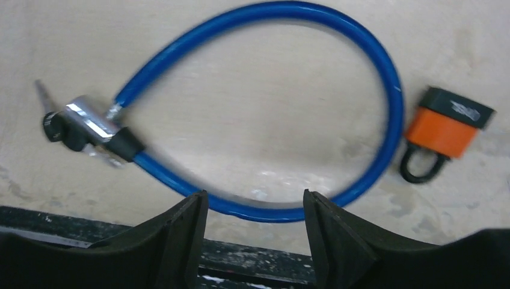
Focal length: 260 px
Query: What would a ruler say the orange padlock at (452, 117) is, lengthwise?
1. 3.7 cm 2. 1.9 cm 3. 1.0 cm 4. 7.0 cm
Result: 4
